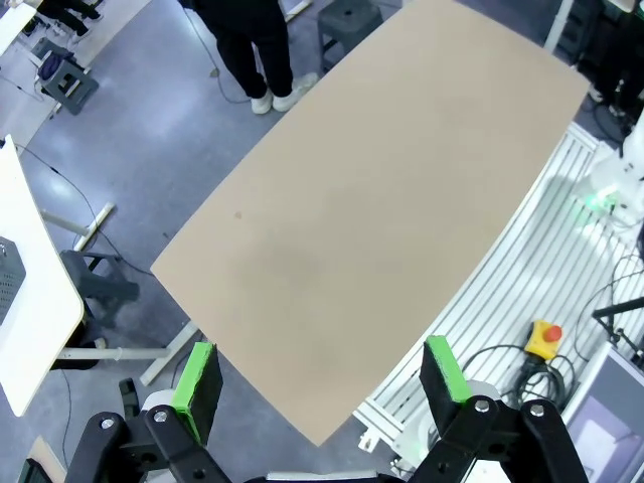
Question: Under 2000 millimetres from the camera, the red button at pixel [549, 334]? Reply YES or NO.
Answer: YES

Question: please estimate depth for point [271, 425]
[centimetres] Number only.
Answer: 160

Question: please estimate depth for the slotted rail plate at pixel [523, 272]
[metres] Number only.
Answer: 0.83

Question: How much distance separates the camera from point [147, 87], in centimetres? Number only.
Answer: 229

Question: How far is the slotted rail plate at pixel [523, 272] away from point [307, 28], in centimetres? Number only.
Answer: 207

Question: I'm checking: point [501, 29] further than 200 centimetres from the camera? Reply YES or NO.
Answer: NO

